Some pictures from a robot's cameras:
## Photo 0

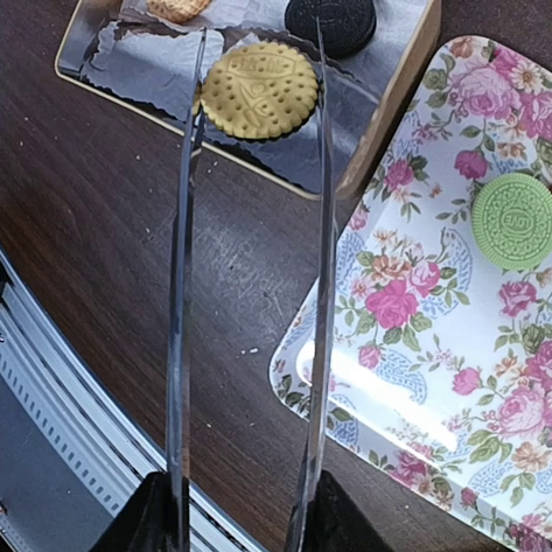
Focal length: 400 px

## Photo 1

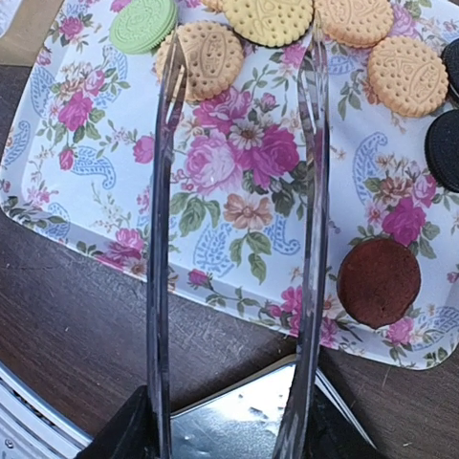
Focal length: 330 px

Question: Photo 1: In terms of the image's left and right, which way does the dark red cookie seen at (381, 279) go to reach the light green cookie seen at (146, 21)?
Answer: left

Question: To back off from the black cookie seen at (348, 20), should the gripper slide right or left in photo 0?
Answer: left

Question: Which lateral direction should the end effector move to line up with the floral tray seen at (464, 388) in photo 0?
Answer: right

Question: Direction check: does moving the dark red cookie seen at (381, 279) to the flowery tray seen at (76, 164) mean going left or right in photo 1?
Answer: left

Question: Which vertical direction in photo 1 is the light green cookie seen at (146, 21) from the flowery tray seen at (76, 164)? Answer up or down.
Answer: up

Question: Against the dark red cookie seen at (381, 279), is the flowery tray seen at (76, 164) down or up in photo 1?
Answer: up

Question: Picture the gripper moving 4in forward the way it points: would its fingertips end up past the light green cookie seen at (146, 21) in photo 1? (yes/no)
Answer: no

